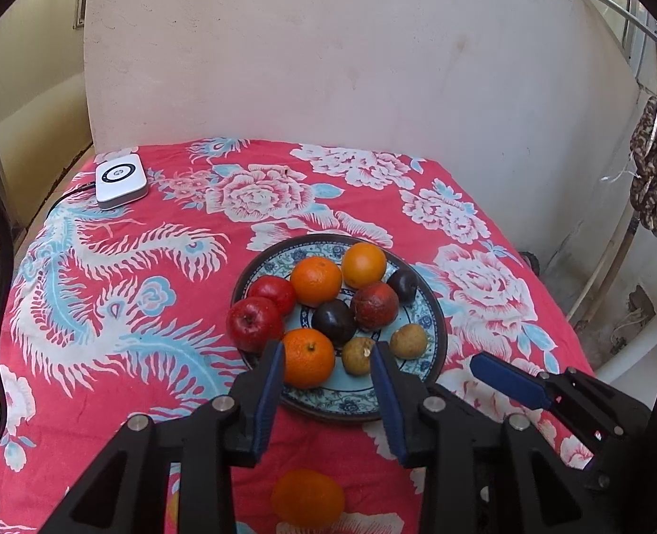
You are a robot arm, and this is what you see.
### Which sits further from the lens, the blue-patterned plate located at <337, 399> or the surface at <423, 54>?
Looks like the surface at <423, 54>.

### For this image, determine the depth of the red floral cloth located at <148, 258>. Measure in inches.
7.8 inches, roughly.

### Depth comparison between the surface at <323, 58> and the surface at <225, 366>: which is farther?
The surface at <323, 58> is the more distant one.

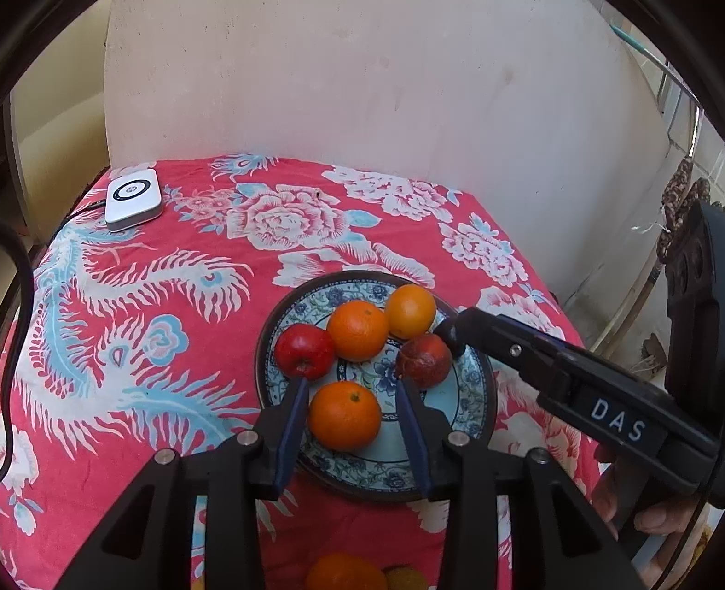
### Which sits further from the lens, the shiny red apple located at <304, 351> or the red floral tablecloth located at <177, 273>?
Looks like the red floral tablecloth.

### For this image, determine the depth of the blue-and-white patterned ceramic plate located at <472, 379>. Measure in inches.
6.8 inches, roughly.

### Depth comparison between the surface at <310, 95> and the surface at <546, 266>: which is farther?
The surface at <546, 266> is the more distant one.

